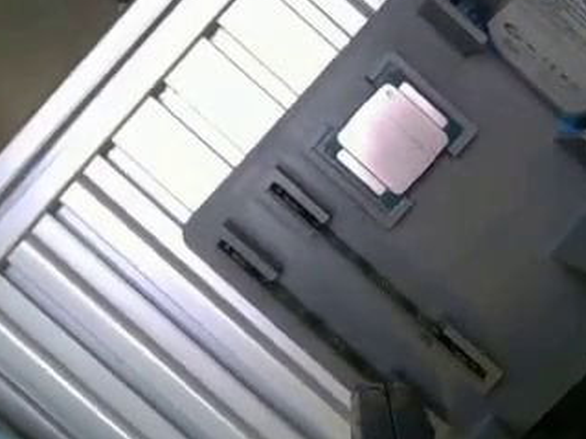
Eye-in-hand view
* **distance from camera to the point at (46, 11):** 119.9 cm
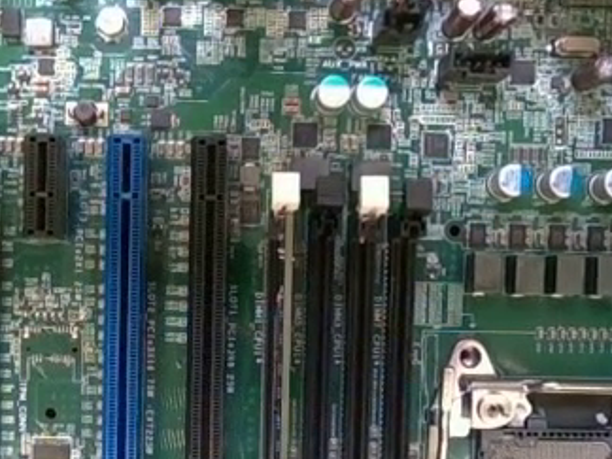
* **distance from camera to the point at (208, 76):** 19.3 cm
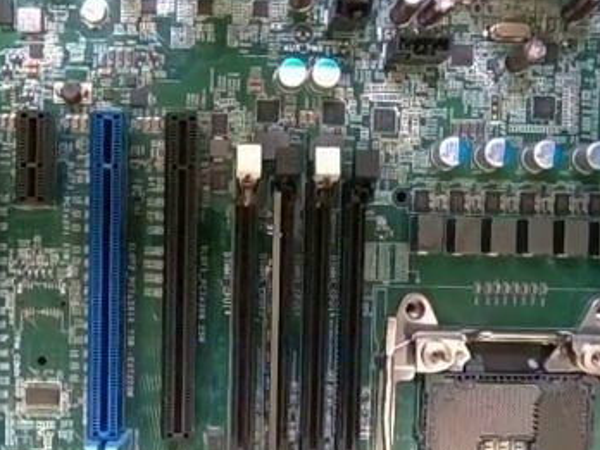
* **distance from camera to the point at (107, 7):** 19.3 cm
